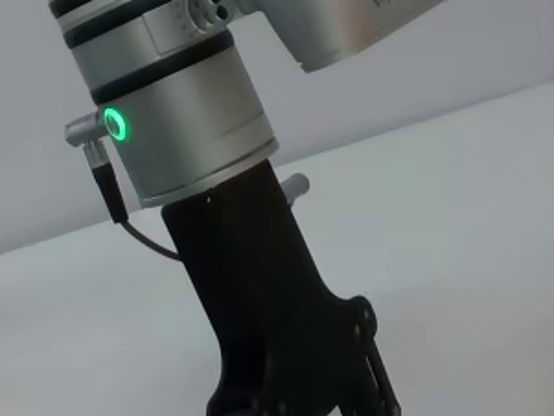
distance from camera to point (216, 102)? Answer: 391 mm
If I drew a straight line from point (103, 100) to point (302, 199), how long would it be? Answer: 483 mm
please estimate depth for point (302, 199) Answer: 871 mm
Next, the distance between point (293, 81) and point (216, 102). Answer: 575 mm
